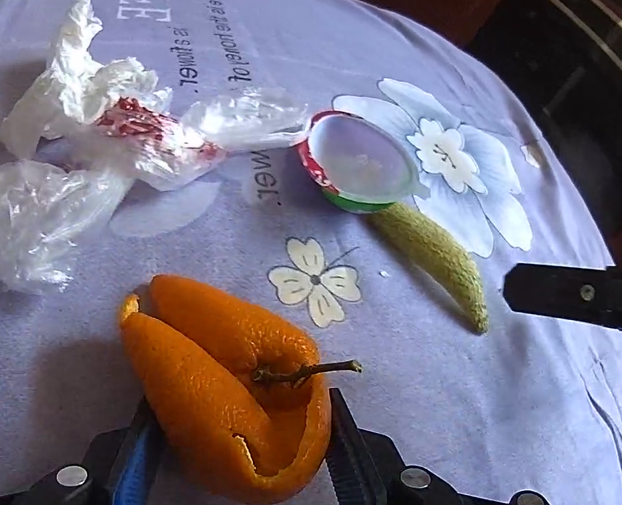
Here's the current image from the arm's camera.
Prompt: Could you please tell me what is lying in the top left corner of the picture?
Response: It is a crumpled, clear and whitish plastic bag or wrapper with some red print on it.

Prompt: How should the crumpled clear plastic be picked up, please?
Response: Pinch a raised fold gently.

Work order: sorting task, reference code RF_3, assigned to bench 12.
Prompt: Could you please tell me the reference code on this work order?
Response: RF_3

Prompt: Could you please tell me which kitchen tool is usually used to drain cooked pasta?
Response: A colander.

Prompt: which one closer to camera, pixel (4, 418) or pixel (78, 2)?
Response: pixel (4, 418)

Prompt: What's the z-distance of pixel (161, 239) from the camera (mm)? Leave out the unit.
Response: 152

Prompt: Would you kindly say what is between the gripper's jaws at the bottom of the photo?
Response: An orange peel with a small stem.

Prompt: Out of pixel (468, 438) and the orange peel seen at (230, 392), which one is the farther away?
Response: pixel (468, 438)

